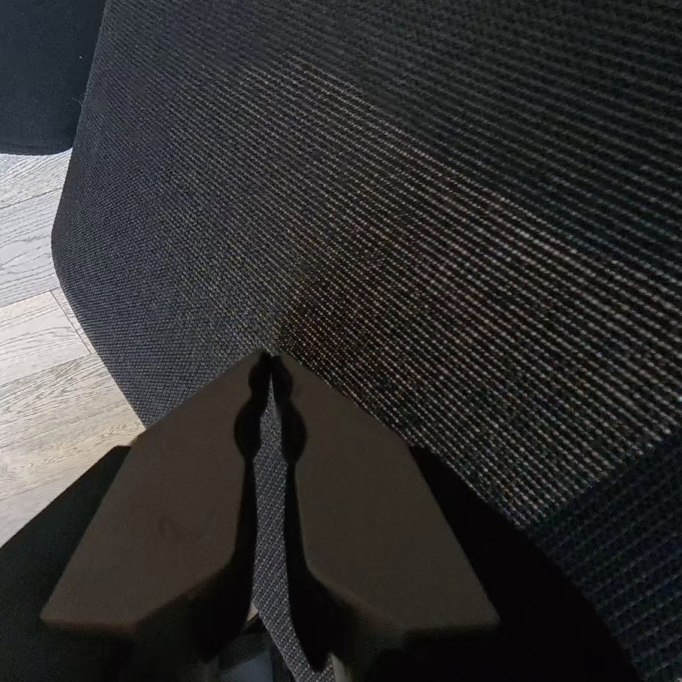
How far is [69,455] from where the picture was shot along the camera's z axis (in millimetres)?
1126

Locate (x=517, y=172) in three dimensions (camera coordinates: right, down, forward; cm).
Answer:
(3.7, -3.5, 11.8)

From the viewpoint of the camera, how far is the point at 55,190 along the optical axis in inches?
32.19

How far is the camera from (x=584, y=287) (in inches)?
4.24

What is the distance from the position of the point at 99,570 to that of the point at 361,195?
0.11m

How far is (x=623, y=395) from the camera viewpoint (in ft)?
0.33

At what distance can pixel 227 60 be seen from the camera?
17.3cm

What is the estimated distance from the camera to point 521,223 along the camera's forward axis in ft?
0.38

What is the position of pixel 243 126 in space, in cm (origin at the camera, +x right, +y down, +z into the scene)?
(-3.4, -6.9, 16.7)

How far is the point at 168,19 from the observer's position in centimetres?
19.6

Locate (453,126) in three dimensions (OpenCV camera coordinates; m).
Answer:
(0.025, -0.049, 0.127)

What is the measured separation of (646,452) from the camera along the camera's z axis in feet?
0.32

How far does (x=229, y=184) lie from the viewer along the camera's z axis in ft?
0.56
